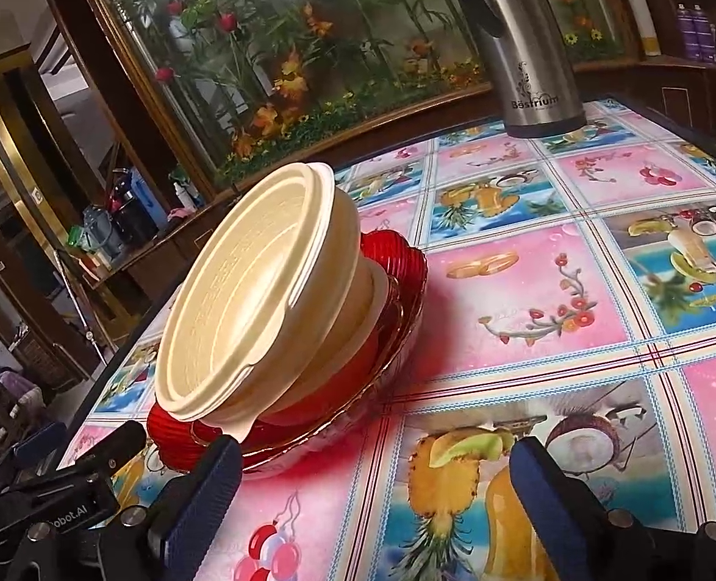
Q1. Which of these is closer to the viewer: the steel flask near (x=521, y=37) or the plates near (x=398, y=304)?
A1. the plates

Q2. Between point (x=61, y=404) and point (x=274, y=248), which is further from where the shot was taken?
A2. point (x=61, y=404)

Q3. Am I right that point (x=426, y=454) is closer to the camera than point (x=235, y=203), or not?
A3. yes

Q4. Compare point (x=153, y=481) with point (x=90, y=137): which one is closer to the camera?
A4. point (x=153, y=481)

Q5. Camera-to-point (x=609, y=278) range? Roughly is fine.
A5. 8 inches

